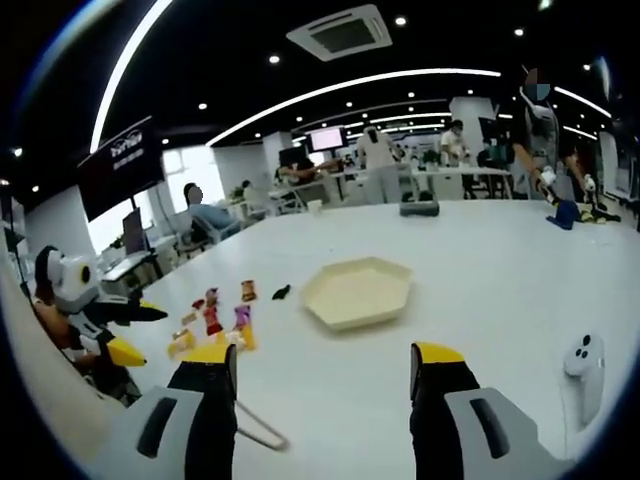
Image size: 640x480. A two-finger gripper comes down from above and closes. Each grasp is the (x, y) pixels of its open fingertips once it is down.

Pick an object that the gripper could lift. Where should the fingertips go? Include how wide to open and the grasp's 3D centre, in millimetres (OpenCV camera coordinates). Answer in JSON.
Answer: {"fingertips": [[202, 323], [221, 315]], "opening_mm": 49, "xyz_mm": [-244, 157, 399]}

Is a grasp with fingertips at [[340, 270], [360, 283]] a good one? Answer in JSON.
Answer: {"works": true}

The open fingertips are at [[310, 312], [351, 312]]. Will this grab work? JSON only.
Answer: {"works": false, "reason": "off_balance"}

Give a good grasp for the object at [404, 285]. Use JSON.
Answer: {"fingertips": [[311, 322], [348, 303]]}

